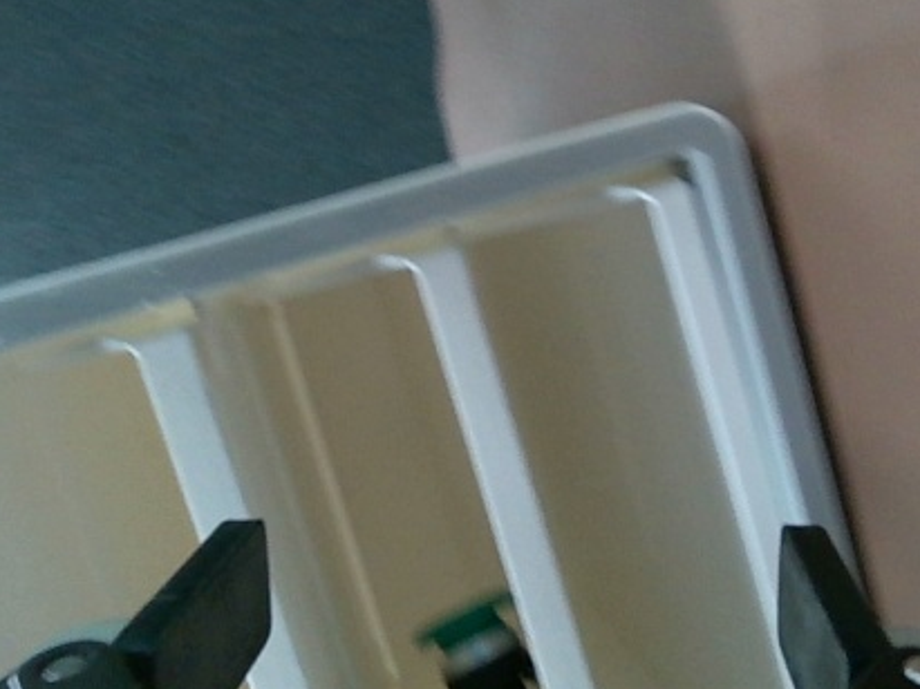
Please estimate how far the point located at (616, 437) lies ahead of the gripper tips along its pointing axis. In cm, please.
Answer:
10.7
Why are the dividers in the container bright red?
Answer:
They're white, not red.
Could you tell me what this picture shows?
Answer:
Two dark gripper fingers are over a pale, open container split into compartments by white dividers, with a small green-topped object inside one of them.
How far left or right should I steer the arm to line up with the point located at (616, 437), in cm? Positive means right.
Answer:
2.2
